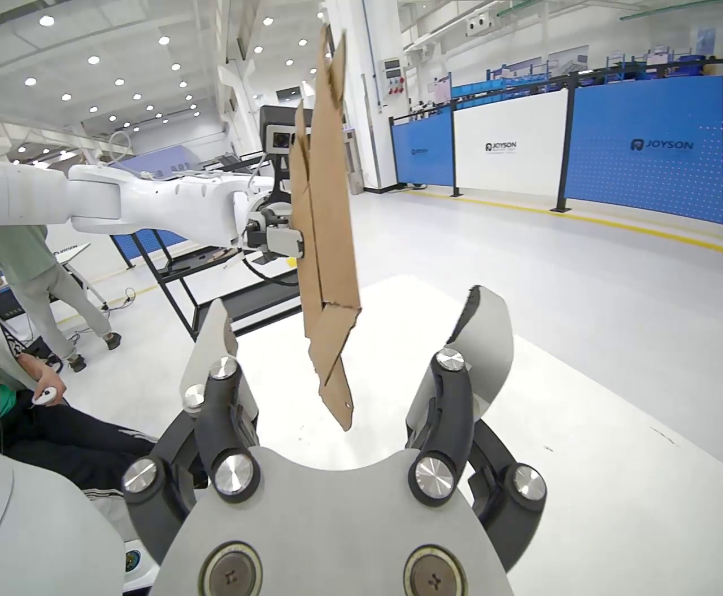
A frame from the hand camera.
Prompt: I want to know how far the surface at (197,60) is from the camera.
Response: 4.70 metres.

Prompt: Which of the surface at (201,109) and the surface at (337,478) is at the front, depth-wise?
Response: The surface at (337,478).

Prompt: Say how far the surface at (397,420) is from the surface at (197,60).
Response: 6.73 metres.

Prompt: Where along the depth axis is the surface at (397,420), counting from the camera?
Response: 0.42 metres.

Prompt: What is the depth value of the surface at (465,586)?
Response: 0.05 metres.

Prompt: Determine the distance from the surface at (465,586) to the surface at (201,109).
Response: 6.82 metres.

